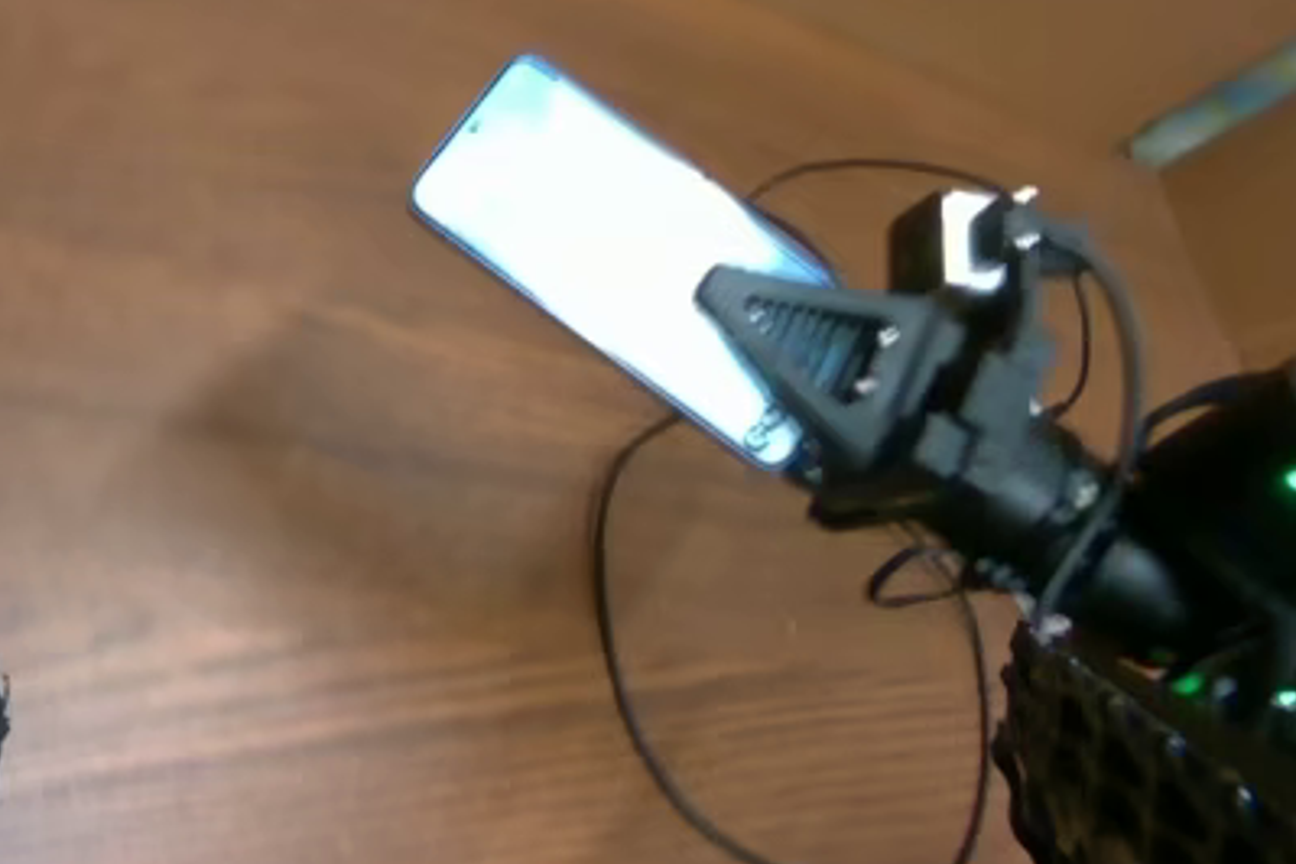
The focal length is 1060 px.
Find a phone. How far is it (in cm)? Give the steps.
Location: (557, 193)
Endpoints: (587, 339), (707, 177)
Apparent size = sqrt((707 - 587)^2 + (339 - 177)^2) = 202 px
Physical size: about 7.2 cm
Depth = focal length * physical size / apparent size = 1060 * 7.2 / 202 = 37.8 cm
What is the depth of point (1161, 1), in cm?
91.1
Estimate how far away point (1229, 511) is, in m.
0.319
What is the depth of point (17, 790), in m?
0.374
